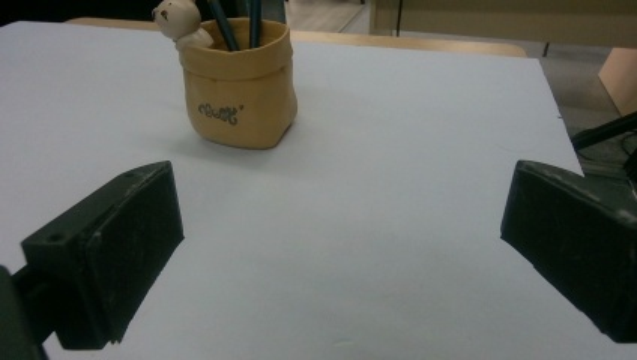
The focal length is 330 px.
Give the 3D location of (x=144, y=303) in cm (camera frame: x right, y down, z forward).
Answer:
(-8.7, 6.2, 16.3)

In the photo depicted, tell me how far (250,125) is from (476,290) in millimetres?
174

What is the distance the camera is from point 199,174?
23.4cm

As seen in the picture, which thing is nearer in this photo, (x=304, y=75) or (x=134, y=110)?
(x=134, y=110)

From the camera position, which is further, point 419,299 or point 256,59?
point 256,59

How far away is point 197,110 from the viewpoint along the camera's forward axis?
0.790ft

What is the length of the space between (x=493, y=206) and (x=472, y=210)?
1.4 cm

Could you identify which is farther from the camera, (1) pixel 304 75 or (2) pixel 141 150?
(1) pixel 304 75

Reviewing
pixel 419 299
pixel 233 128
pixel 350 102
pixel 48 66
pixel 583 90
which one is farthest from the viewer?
pixel 583 90

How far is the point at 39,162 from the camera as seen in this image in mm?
255

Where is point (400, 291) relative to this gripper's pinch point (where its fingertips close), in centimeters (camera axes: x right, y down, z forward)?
(3.1, 4.8, 4.5)

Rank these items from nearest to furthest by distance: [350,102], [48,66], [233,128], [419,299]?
[419,299] < [233,128] < [350,102] < [48,66]

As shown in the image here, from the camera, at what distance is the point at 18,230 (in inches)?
7.98

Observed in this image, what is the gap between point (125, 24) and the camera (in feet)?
1.952

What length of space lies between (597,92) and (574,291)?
2.187m

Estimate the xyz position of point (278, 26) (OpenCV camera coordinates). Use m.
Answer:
(-0.029, -0.113, 0.240)

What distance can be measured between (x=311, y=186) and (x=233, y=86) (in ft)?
0.276

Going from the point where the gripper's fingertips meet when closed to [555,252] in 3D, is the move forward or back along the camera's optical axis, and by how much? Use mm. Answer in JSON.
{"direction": "back", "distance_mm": 40}

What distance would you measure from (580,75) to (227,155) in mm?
2273

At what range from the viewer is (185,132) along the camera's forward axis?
0.276 m

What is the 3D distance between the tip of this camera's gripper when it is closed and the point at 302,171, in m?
0.119

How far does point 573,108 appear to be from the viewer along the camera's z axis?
158.2 cm

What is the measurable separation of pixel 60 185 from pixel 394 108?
267mm

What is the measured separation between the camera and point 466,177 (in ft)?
0.701

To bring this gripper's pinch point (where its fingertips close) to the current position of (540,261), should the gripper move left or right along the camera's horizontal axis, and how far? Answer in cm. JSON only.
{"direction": "right", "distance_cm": 4.4}

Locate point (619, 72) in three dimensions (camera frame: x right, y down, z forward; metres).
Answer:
(1.443, -0.513, 1.554)

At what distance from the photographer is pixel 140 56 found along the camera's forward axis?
41.8 centimetres
